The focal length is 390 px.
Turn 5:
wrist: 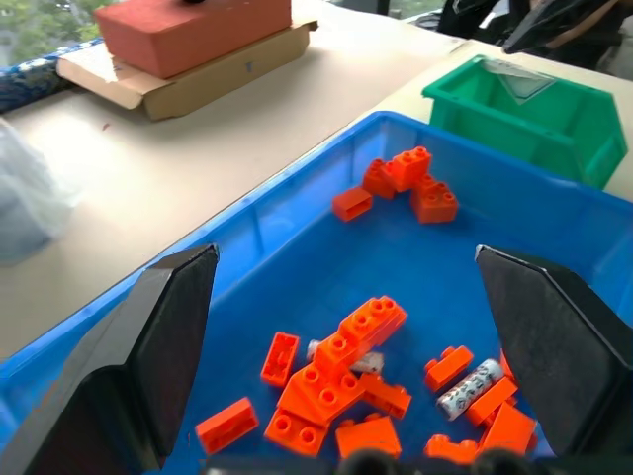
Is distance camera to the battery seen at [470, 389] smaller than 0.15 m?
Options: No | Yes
No
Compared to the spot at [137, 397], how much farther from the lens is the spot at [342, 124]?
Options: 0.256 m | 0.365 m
0.365 m
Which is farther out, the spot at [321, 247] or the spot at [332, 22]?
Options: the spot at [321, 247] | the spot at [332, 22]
the spot at [332, 22]
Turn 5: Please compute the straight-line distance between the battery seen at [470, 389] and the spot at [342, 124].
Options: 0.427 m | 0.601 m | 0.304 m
0.304 m
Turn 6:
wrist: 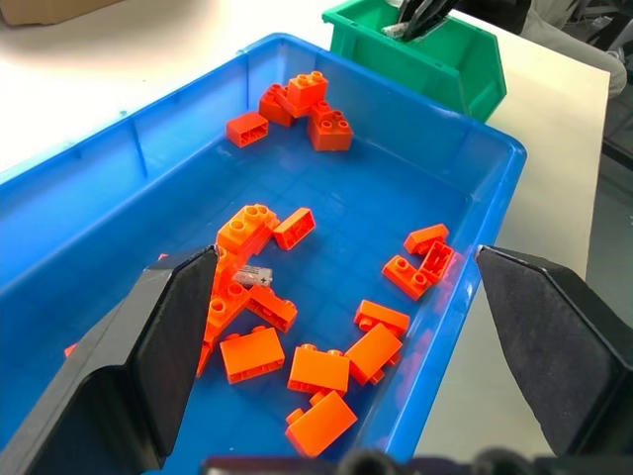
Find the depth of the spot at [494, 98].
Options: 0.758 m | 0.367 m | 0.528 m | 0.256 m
0.367 m
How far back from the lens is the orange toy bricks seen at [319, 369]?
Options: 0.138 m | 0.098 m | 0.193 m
0.193 m
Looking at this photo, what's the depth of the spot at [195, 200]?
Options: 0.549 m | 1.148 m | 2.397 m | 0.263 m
0.263 m
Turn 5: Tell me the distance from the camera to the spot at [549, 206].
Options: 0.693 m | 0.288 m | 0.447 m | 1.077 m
0.288 m
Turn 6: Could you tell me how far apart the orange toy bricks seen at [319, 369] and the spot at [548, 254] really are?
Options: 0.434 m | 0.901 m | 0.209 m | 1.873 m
0.209 m
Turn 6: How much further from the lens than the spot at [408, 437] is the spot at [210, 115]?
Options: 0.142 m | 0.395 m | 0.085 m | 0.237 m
0.142 m
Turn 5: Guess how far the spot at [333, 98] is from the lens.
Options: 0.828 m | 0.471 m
0.471 m
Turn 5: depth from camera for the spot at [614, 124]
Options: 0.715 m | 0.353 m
0.353 m
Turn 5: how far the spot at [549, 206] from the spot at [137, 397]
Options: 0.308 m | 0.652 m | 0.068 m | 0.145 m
0.308 m
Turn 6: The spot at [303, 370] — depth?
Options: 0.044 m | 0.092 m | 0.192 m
0.192 m
